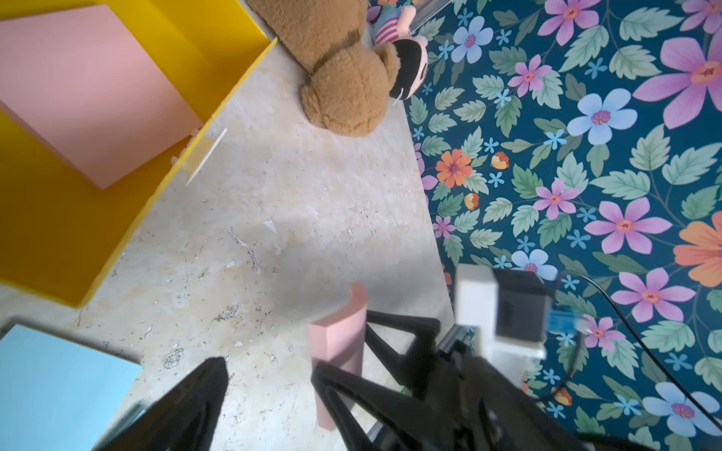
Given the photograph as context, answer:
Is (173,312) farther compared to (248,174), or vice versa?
(248,174)

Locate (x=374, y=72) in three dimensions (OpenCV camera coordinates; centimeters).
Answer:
(3.5, -19.6, 34.0)

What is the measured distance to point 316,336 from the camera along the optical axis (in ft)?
0.54

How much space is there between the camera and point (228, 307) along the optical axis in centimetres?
25.5

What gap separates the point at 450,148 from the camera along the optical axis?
2.184 feet

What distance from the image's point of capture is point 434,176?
70.3cm

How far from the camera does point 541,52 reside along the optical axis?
0.52m

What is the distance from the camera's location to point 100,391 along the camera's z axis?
177 millimetres

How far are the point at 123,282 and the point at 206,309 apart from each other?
2.67 inches

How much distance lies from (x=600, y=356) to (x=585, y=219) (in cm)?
27.5

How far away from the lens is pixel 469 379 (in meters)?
0.09

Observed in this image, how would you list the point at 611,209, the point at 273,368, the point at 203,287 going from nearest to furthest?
the point at 203,287, the point at 273,368, the point at 611,209

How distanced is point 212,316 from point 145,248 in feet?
0.27

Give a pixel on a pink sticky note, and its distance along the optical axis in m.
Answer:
(86, 90), 0.137 m

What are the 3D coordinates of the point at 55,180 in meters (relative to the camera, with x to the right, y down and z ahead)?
(-0.152, -0.023, 0.130)

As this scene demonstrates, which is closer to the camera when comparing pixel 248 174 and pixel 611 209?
pixel 248 174

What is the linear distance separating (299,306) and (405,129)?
0.51 meters

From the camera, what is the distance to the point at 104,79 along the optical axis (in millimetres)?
144
